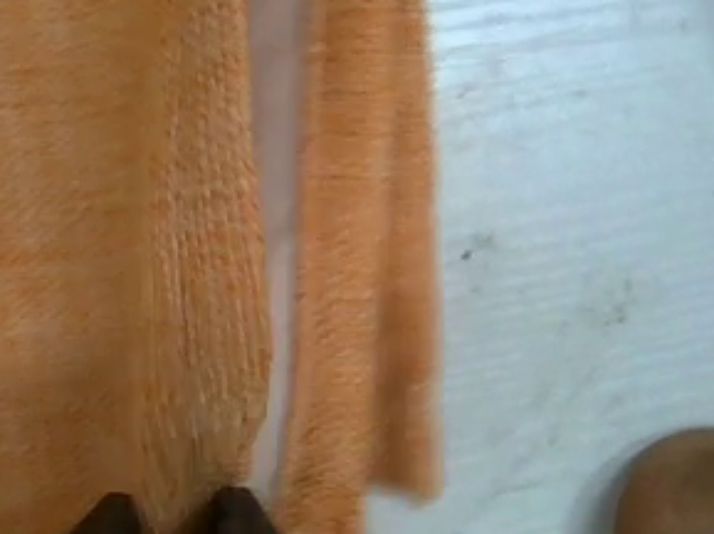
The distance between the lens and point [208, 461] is 149 mm.
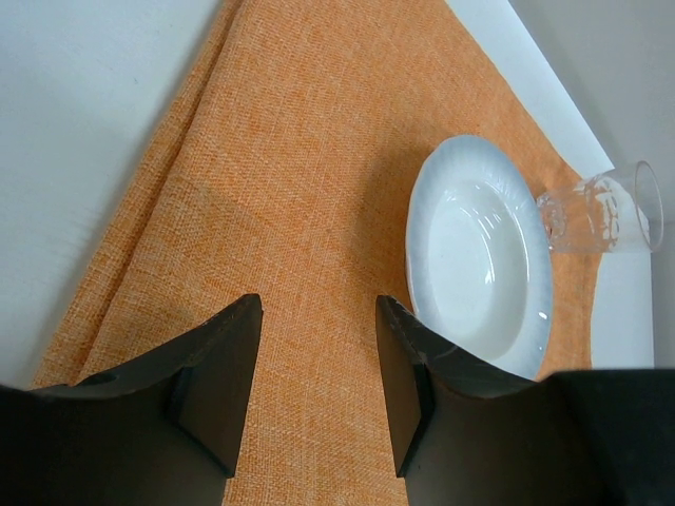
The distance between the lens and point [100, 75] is 167 mm.
